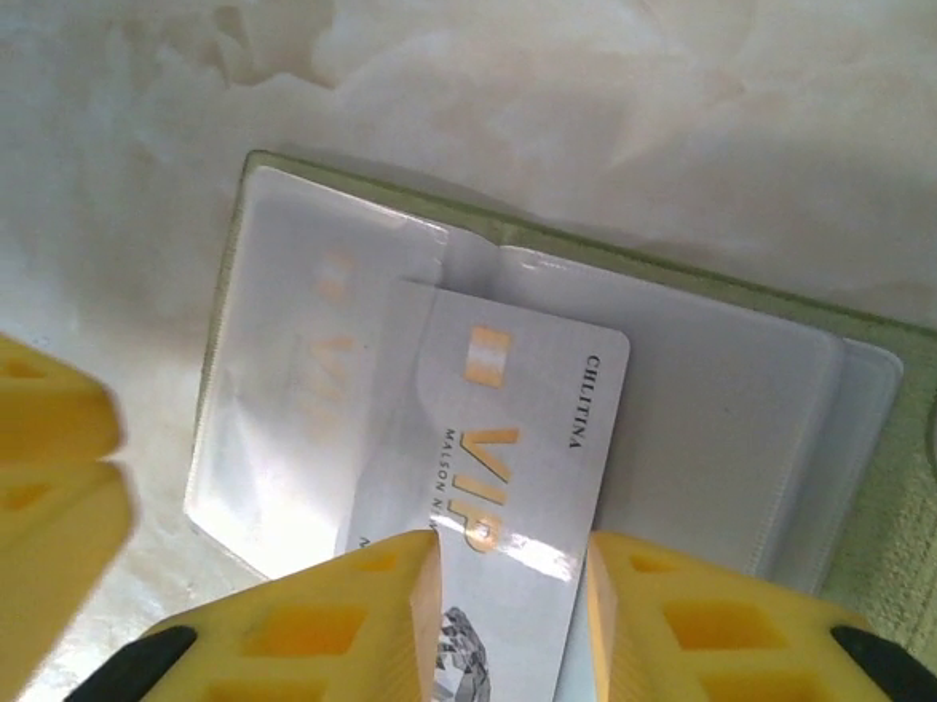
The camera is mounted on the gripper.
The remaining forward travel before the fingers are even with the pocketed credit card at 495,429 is 3.7 centimeters.
